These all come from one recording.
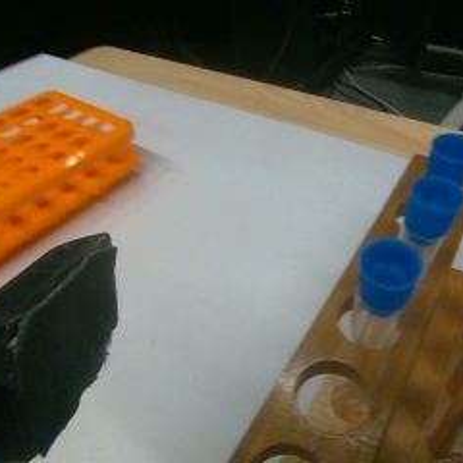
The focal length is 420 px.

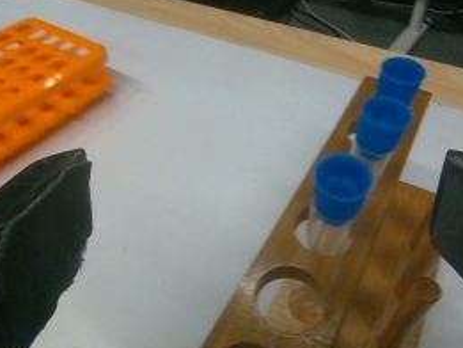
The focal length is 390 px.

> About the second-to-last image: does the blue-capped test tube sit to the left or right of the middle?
right
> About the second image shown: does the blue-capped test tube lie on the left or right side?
right
